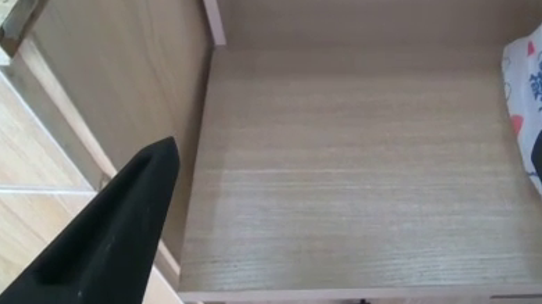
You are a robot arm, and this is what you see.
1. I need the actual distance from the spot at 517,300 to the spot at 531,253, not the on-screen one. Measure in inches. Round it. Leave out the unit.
4
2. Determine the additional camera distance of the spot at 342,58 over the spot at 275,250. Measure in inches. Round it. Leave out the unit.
6
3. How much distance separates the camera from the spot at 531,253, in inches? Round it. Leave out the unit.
16
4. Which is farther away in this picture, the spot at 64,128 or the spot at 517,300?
spot at 517,300
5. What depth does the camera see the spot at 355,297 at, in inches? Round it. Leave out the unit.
17
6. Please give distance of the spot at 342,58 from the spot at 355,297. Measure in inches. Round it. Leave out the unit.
12
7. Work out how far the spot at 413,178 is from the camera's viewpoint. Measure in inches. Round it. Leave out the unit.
19
